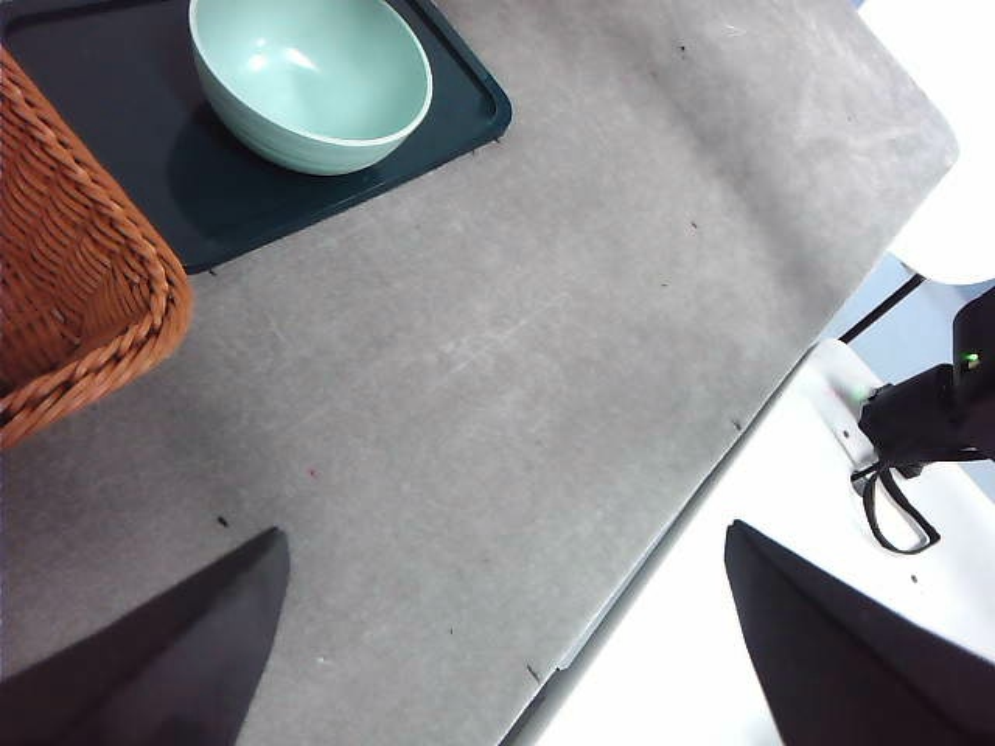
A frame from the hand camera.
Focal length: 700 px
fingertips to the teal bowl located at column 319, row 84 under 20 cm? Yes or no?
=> No.
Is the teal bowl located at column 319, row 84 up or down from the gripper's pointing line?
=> Up.
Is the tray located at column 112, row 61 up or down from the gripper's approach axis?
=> Up.
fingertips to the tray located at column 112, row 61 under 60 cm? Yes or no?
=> Yes.
